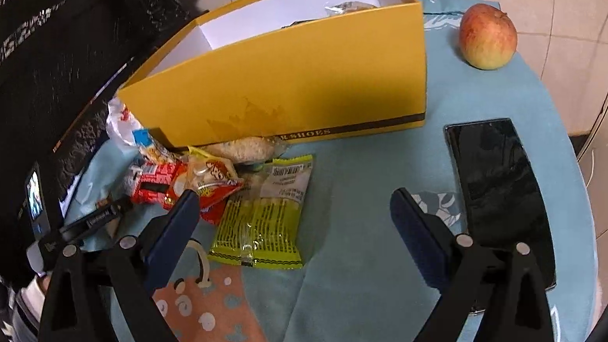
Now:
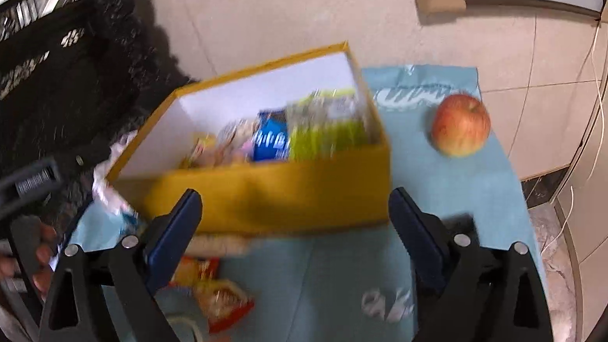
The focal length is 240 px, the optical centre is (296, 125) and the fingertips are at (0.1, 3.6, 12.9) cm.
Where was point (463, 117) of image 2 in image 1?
[491, 21]
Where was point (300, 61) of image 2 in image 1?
out of view
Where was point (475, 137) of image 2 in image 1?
[503, 42]
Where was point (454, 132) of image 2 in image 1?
[482, 35]
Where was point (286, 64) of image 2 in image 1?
out of view
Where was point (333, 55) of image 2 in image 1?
out of view
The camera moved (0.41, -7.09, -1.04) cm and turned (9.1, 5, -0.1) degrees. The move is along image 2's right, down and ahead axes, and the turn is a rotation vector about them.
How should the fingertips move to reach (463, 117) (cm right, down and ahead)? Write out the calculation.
In image 1: (491, 21)
Lens distortion: too large to triangulate
Depth ≈ 21.7 cm
Right of the camera ≈ 18.4 cm
Down from the camera ≈ -0.8 cm
From the fingertips = (right, down, depth) - fingertips = (18.4, -0.8, 21.7) - (0.1, 3.6, 12.9) = (18.3, -4.4, 8.8) cm
Is that point where the fingertips would close? no
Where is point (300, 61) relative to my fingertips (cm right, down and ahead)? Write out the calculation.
In image 1: out of view, so can't triangulate
Depth ≈ 35.4 cm
Right of the camera = (x - centre x) · depth / focal length = (300 - 296) · 35.4 / 240 = 0.6 cm
Down from the camera = (y - centre y) · depth / focal length = (61 - 125) · 35.4 / 240 = -9.4 cm
From the fingertips = (right, down, depth) - fingertips = (0.6, -9.4, 35.4) - (0.1, 3.6, 12.9) = (0.5, -13.0, 22.5) cm
Is that point where the fingertips would close? no
